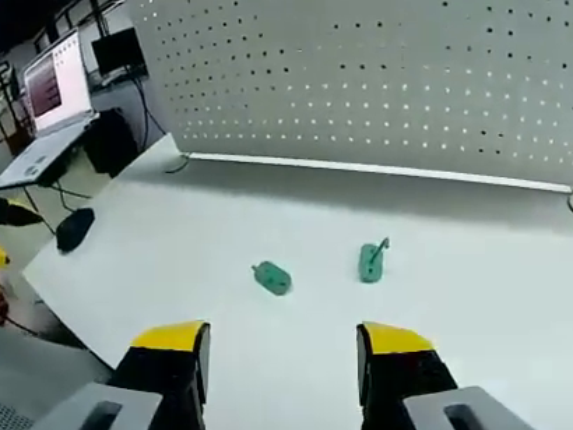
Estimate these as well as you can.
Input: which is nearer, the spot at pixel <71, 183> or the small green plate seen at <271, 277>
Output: The small green plate seen at <271, 277> is closest.
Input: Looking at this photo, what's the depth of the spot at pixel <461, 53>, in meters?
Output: The spot at pixel <461, 53> sits about 0.249 meters away.
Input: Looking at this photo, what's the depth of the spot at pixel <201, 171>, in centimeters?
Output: Estimated at 50.4 centimeters.
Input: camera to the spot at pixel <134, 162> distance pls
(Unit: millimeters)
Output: It's roughly 602 millimeters from the lens.
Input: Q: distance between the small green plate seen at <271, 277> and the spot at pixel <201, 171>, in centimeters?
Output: roughly 28.6 centimeters
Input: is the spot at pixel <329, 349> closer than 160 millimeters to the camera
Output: No.
